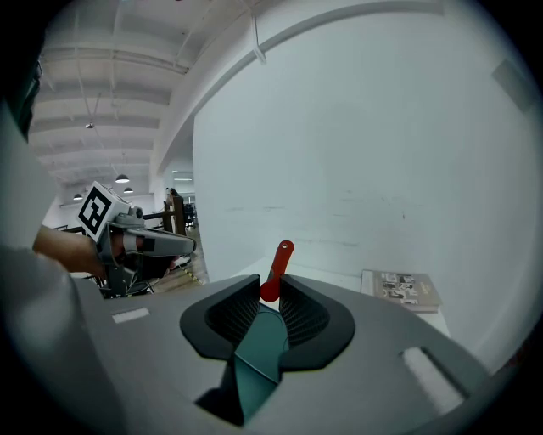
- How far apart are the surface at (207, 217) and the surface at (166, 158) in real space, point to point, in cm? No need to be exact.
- Approximately 219 cm
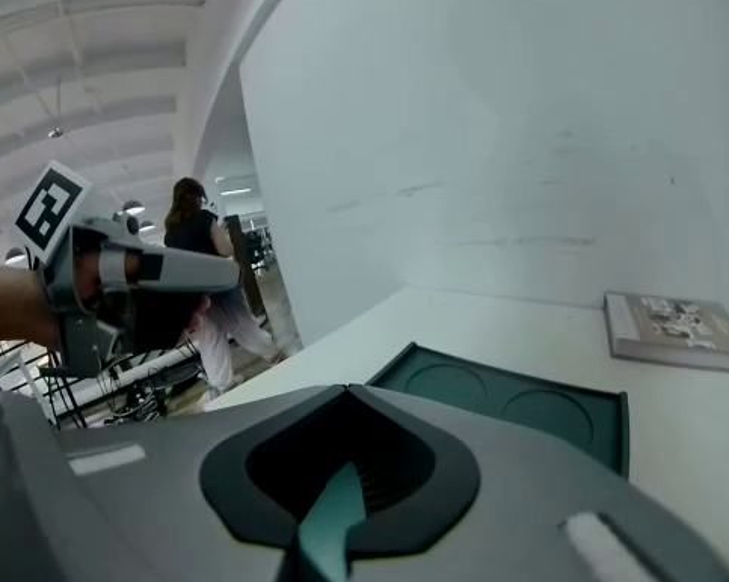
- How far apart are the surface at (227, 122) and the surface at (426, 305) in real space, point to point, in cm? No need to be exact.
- Approximately 223 cm
